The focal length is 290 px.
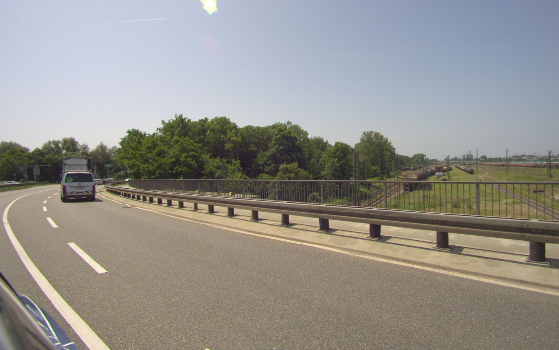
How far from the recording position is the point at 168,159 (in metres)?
53.9

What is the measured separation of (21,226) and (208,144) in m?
67.9

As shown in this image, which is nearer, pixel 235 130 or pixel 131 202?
pixel 131 202

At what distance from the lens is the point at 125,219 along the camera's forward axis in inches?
429

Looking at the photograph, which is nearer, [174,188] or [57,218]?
[57,218]

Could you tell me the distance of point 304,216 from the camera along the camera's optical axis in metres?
7.21

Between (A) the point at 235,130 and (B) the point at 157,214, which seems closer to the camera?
(B) the point at 157,214

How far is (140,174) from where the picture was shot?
54404 mm

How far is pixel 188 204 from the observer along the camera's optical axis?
14.1m

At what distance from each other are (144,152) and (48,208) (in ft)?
148

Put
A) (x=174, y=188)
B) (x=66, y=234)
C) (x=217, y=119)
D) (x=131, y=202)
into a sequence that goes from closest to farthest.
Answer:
(x=66, y=234)
(x=131, y=202)
(x=174, y=188)
(x=217, y=119)

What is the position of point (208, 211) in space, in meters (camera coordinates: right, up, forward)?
(-2.50, -1.36, 10.91)

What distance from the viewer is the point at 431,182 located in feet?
25.9

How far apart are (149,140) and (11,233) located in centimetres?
6577

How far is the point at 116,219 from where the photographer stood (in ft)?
35.3

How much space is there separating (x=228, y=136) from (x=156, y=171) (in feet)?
82.1

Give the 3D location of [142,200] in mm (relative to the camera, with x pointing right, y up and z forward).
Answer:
(-7713, -1505, 16876)

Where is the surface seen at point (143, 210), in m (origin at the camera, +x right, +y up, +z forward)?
(-6.10, -1.65, 13.49)

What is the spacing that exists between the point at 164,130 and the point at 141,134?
5.47 m

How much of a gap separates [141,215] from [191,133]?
65.2 m

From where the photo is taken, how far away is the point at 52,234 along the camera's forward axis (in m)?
7.97

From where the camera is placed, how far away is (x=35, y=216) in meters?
11.7

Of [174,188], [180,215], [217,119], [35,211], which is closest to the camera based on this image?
[180,215]
